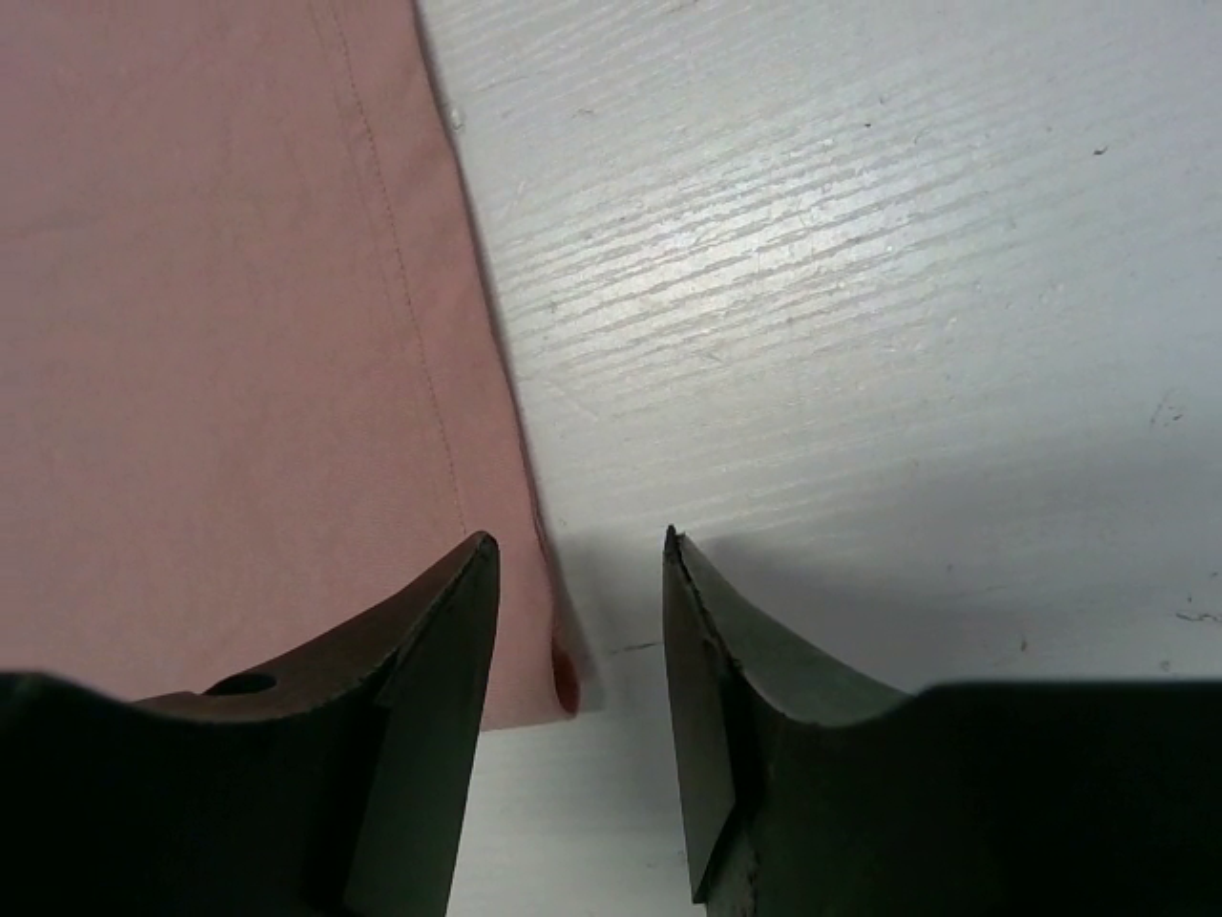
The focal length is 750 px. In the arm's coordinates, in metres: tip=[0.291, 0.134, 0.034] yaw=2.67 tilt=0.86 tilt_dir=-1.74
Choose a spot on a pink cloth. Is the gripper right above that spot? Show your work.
Pink cloth: pixel (260, 421)
Spot straight below the gripper: (617, 534)
Gap right in the image: about -0.099 m
Gap up in the image: about 0.024 m
Image right, in the arm's axes = (cos(yaw), sin(yaw)) = (cos(2.67), sin(2.67)) = (-0.891, 0.454)
Image up, in the arm's axes = (-sin(yaw), cos(yaw)) = (-0.454, -0.891)
Move = gap right * image right + gap up * image up = -0.099 * (-0.891, 0.454) + 0.024 * (-0.454, -0.891) = (0.077, -0.066) m
New position = tip + move = (0.291, 0.134) + (0.077, -0.066) = (0.368, 0.068) m
Length of the move = sqrt(0.077^2 + (-0.066)^2) = 0.101 m
Lined up (within 0.02 m)? 0.101 >= 0.02, so no
